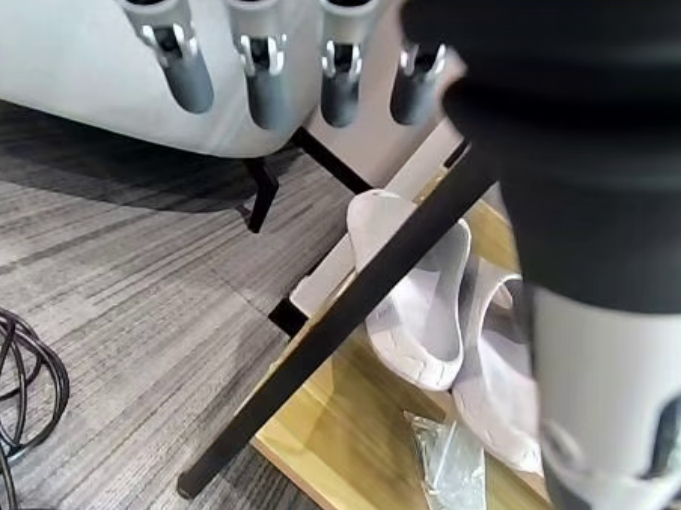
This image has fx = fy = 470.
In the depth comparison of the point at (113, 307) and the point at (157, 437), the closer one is the point at (157, 437).
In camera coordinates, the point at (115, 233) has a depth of 67.5cm.
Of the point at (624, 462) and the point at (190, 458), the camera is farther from the point at (190, 458).
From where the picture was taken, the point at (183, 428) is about 51.5cm away.
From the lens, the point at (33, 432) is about 42.0cm away.
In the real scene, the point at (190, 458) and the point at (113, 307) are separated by 21.7cm, point to point.
